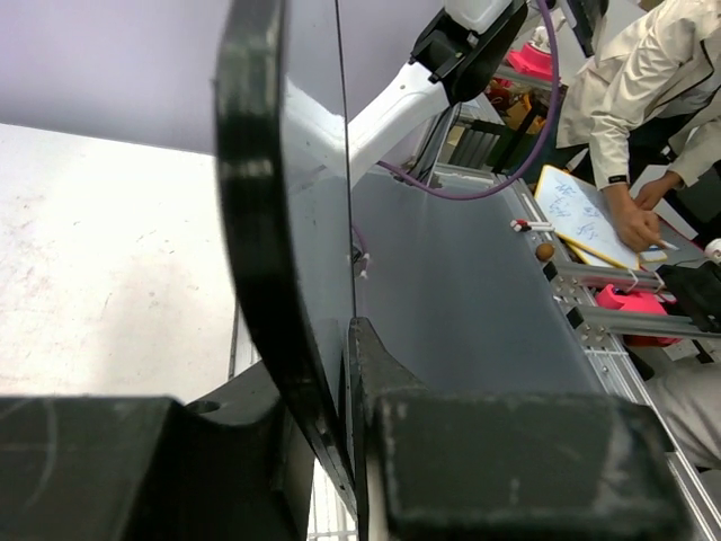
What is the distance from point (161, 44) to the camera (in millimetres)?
704

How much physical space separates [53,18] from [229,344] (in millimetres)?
569

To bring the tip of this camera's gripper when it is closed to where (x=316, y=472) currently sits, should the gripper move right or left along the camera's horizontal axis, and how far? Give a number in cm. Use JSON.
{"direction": "left", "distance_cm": 3.4}

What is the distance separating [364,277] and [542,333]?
1.009ft

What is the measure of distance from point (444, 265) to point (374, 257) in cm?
12.9

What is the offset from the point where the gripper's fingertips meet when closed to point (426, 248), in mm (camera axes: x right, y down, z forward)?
(138, -64, 639)

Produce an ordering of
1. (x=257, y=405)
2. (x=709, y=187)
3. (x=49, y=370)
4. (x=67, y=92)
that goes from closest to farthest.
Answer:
1. (x=257, y=405)
2. (x=49, y=370)
3. (x=67, y=92)
4. (x=709, y=187)

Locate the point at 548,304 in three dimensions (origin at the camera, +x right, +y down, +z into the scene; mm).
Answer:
(344, 53, 774)

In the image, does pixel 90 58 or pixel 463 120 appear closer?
pixel 90 58

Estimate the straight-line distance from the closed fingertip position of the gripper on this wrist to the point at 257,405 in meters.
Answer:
0.076

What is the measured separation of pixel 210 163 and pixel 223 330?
358 mm

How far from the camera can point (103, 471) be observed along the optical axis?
3.1cm

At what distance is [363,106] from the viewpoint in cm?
81.4

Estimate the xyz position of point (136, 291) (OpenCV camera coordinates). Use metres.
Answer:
(-0.278, 0.021, 0.568)

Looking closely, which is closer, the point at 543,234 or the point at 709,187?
the point at 543,234

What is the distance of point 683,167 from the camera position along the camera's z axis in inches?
49.57

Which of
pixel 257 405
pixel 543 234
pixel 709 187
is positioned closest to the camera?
pixel 257 405

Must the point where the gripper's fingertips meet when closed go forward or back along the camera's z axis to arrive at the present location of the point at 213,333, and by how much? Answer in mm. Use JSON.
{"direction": "forward", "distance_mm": 409}

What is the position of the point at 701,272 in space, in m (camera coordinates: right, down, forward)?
(0.685, -0.005, 0.857)

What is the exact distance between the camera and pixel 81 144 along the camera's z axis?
728 millimetres

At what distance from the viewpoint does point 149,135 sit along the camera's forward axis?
2.647 ft

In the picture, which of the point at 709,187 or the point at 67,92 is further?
the point at 709,187

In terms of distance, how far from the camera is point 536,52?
1.412 meters

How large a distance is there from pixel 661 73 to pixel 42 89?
4.363 feet

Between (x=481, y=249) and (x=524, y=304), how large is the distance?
134mm

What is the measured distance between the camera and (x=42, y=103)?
2.438 feet

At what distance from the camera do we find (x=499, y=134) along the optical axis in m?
1.140
